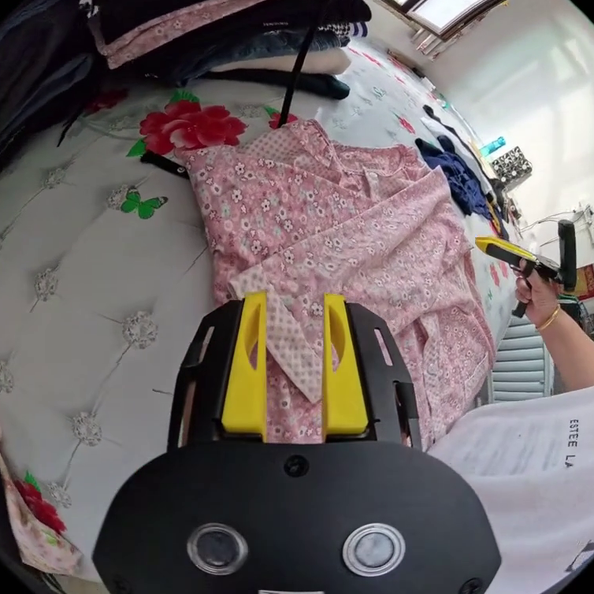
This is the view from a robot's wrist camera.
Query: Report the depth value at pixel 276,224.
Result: Around 25.2 cm.
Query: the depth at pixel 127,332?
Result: 17.9 cm or so.
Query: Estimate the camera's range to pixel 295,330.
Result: Estimated at 23.7 cm.
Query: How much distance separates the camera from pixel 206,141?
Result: Depth: 25.7 cm.
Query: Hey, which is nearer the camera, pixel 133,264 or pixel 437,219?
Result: It's pixel 133,264.
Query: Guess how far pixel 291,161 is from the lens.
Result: 26.4 cm.
